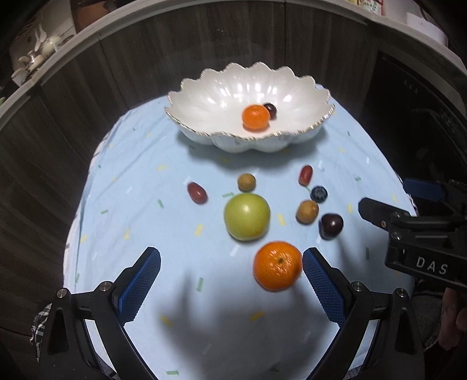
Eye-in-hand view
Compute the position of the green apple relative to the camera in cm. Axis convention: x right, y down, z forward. (1.5, 1.3, 16.8)
